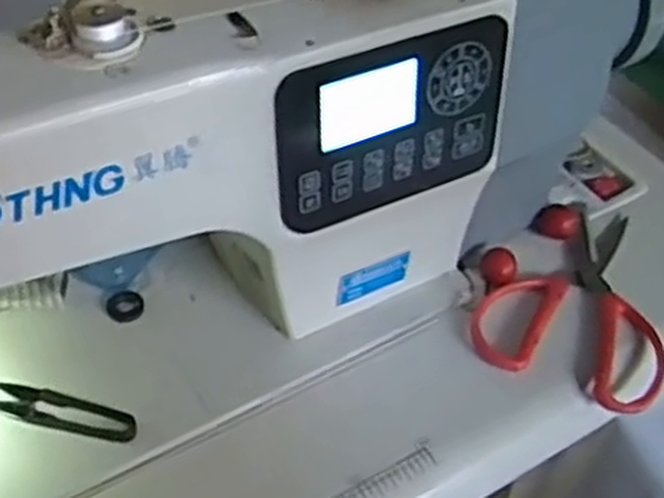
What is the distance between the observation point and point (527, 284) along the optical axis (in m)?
0.65

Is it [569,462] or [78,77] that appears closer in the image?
[78,77]

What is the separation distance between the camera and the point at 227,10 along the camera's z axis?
480 millimetres

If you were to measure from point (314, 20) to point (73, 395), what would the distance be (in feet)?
0.92

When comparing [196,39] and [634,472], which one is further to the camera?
[634,472]

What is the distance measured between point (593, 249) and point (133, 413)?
36.2 centimetres

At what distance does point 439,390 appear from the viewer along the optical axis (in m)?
0.59

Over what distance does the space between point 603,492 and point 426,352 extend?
366 millimetres

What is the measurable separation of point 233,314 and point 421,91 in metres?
0.22

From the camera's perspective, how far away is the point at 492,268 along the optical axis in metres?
0.67

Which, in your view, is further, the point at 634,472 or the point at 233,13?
the point at 634,472

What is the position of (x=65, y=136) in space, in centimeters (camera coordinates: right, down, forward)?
(-12.4, -5.2, 43.0)

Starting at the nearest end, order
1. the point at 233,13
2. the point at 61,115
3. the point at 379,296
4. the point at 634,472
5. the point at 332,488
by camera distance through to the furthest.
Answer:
the point at 61,115, the point at 233,13, the point at 332,488, the point at 379,296, the point at 634,472

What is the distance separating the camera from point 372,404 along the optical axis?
57.6 cm

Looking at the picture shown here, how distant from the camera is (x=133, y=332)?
61.8cm

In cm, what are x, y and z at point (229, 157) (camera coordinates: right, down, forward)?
(-5.3, -4.7, 47.3)

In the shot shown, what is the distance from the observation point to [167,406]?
581mm

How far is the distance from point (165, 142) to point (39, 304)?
0.22 meters

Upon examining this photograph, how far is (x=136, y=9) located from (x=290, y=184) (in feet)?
0.40

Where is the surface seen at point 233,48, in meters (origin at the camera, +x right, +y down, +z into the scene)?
(-0.049, -0.100, 0.461)

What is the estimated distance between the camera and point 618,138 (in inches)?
30.98

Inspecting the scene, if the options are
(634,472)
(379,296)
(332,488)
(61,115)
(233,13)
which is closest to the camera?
(61,115)

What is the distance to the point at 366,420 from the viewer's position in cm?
57.1
